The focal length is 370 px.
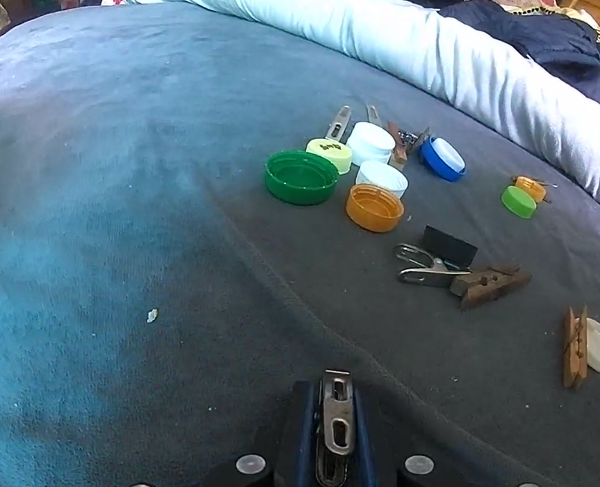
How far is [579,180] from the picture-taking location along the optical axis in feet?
1.184

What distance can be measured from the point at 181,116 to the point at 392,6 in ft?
1.417

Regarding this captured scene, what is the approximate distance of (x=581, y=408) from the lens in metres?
0.138

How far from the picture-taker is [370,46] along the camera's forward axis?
506 mm

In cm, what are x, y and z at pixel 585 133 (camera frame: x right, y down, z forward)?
(34.2, -15.1, 33.5)

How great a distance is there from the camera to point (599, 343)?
0.169 metres

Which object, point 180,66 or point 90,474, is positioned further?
point 180,66

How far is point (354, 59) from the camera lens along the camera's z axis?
0.530 meters

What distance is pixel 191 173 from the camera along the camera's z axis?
0.225 metres

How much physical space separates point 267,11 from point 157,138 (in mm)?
532

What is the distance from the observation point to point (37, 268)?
6.01 inches

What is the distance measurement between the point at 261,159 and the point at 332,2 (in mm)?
477

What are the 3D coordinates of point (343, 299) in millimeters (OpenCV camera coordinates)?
(20, 26, 170)

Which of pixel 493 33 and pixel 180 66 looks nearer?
pixel 180 66

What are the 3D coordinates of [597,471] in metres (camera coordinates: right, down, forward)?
(0.150, 0.109, 0.111)

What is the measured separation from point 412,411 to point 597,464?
4.53 inches

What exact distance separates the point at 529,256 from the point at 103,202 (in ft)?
0.928

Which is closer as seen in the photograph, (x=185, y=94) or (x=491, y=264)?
(x=491, y=264)

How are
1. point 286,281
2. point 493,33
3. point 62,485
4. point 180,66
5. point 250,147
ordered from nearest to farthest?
point 62,485
point 286,281
point 250,147
point 180,66
point 493,33

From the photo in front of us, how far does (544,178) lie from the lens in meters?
0.347

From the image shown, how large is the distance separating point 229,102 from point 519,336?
296 millimetres

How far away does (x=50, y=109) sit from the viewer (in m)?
0.285

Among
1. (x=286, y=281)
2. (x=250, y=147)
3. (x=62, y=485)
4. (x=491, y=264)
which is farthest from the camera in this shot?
(x=250, y=147)
